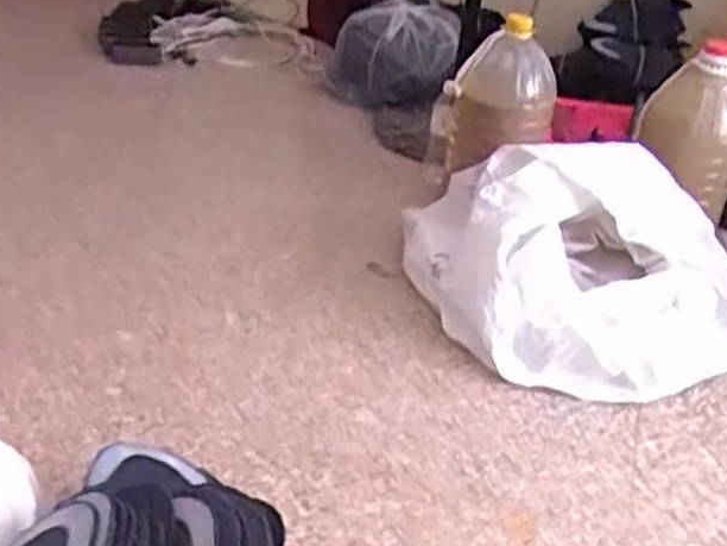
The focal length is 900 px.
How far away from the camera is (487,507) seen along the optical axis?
1143 millimetres

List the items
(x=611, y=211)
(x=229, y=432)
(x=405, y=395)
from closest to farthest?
1. (x=229, y=432)
2. (x=405, y=395)
3. (x=611, y=211)

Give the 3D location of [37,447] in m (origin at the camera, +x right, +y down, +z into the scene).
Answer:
(-0.416, 0.223, 1.164)

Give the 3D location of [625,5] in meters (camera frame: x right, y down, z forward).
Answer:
(0.622, -0.634, 2.123)

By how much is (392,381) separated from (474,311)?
0.166 metres

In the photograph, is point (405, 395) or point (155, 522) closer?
point (155, 522)

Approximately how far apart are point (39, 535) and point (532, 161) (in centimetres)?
93.9

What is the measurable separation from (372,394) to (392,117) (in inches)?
42.82

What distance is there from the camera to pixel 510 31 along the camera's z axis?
61.35 inches

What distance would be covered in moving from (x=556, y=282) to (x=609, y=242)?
12.52 inches

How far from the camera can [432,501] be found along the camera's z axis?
1.142m

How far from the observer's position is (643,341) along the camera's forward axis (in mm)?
1325

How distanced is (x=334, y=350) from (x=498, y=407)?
254mm

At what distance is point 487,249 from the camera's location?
1356mm

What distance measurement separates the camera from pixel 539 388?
1333 mm

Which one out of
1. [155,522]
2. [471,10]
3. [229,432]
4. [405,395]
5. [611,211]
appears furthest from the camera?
[471,10]

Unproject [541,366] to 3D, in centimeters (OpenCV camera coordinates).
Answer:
(26.3, 13.9, 133.5)

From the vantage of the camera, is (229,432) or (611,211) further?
(611,211)

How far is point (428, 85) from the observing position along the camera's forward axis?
7.034 ft

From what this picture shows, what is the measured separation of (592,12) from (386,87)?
51.7 cm

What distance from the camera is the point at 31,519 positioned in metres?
0.900

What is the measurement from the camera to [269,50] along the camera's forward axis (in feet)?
7.462

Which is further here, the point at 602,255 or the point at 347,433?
the point at 602,255
